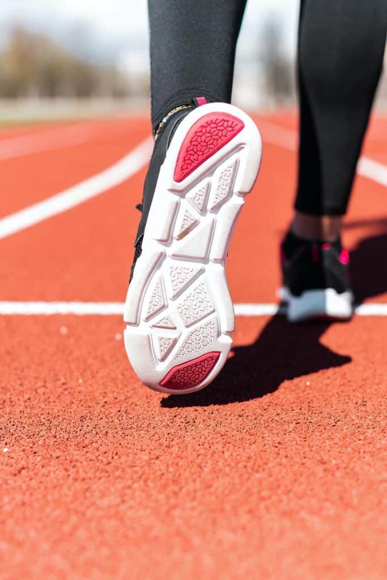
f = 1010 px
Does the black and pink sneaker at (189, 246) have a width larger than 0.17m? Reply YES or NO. NO
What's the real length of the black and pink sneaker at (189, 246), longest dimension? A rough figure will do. about 0.26m
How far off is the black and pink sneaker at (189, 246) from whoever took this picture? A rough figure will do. about 0.88m
